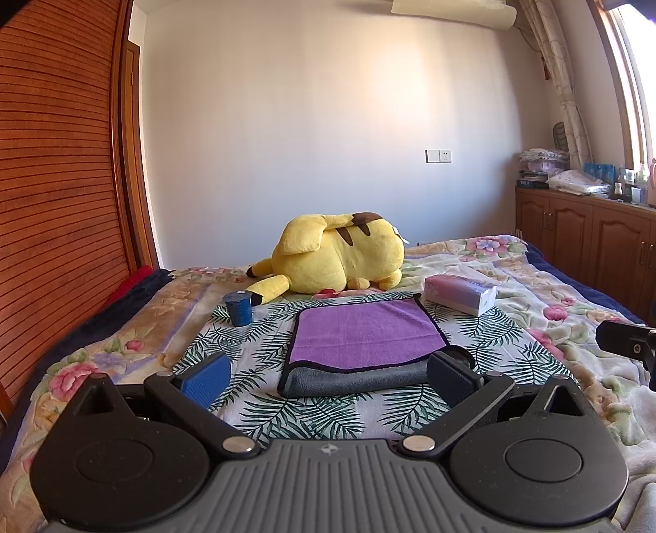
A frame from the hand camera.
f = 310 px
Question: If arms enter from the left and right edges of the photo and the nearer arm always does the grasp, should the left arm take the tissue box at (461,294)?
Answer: no

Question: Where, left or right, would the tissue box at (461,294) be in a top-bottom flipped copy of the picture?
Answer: right

